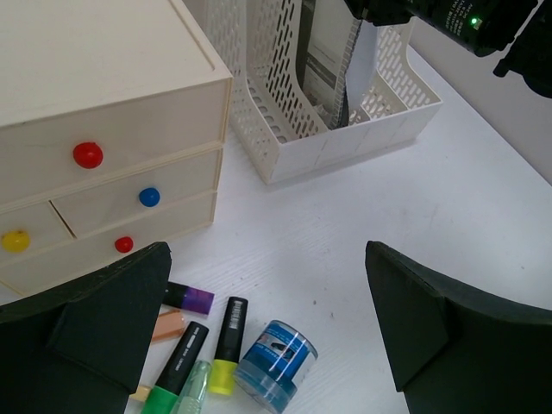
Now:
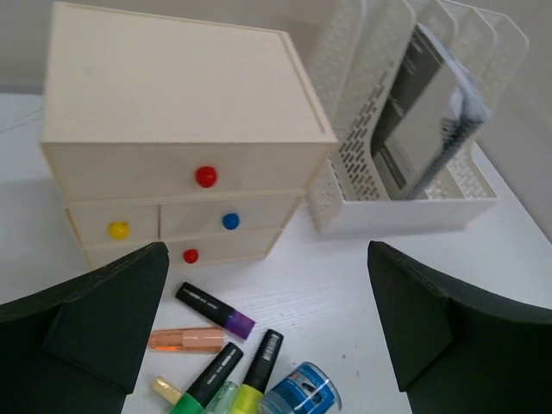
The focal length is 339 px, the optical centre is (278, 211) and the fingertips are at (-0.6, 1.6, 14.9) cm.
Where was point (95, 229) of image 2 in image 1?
out of view
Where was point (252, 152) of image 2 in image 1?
[135, 112]
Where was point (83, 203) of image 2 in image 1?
out of view
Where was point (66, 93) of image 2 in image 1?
out of view
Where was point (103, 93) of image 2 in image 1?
out of view
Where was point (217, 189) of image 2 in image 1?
[113, 167]
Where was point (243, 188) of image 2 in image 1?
[145, 157]
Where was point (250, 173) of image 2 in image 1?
[145, 138]
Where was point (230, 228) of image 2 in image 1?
[152, 205]
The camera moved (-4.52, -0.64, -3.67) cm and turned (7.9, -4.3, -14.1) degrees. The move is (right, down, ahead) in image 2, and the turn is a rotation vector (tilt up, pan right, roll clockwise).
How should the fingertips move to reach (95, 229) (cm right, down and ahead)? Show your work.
Match in image 1: out of view, so can't triangulate
Depth: about 31.7 cm
Right of the camera: about -17.3 cm
Down from the camera: about 1.7 cm
From the fingertips = (right, down, depth) - fingertips = (-17.3, 1.7, 31.7) - (-0.6, 1.6, 14.9) = (-16.7, 0.1, 16.8) cm
If I closed now, would that point be between the fingertips? no
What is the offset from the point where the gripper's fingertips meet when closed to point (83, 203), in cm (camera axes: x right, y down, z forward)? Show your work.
Match in image 1: out of view, so can't triangulate
Depth: about 27.9 cm
Right of the camera: about -16.3 cm
Down from the camera: about -0.7 cm
From the fingertips = (right, down, depth) - fingertips = (-16.3, -0.7, 27.9) - (-0.6, 1.6, 14.9) = (-15.7, -2.3, 13.0) cm
If I closed now, would that point be between the fingertips? no
